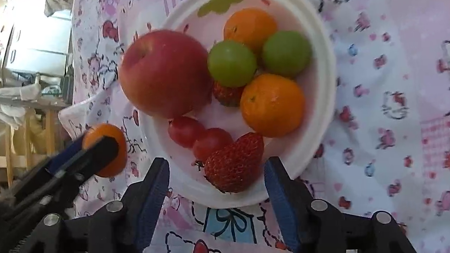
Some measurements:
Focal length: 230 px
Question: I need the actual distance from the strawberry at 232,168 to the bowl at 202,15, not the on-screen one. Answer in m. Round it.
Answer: Roughly 0.15 metres.

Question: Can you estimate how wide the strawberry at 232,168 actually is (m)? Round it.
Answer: Roughly 0.04 metres.

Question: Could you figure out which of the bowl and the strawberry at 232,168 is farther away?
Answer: The bowl.

